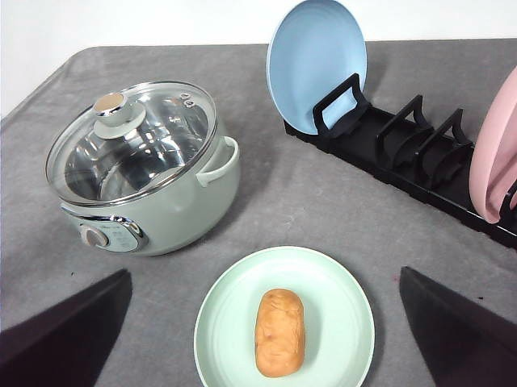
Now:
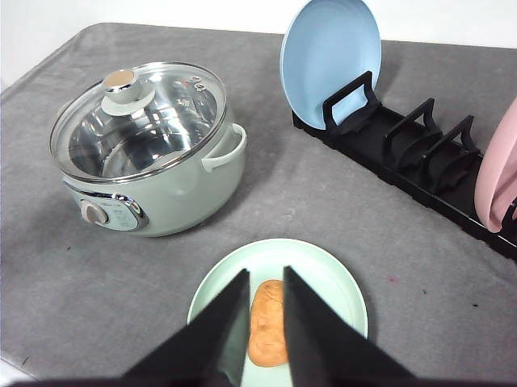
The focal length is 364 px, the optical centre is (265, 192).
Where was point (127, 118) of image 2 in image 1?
[120, 140]
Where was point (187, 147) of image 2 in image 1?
[182, 164]
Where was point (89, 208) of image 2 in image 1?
[88, 232]
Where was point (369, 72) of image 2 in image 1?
[356, 75]
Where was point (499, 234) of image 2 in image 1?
[498, 224]
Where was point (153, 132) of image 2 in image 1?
[148, 151]
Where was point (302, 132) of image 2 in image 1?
[295, 139]
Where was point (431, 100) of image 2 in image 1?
[420, 97]
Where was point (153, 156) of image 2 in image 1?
[150, 175]
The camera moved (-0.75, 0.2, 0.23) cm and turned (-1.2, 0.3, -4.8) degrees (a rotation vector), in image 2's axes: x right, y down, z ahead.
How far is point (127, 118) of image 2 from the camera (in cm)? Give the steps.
In image 1: (120, 140)
Lens distortion: small
With the camera's turn undone = (120, 140) rotated by (1.2, -0.3, 4.8) degrees = (122, 120)
Parallax in x = 122 - 127 = -5 px, too small to triangulate
Estimated depth ≈ 56.1 cm
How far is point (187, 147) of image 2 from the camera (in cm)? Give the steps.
In image 1: (182, 164)
Lens distortion: small
With the camera's turn undone = (182, 164) rotated by (1.2, -0.3, 4.8) degrees = (183, 149)
Parallax in x = 183 - 187 = -4 px, too small to triangulate
Estimated depth ≈ 59.5 cm
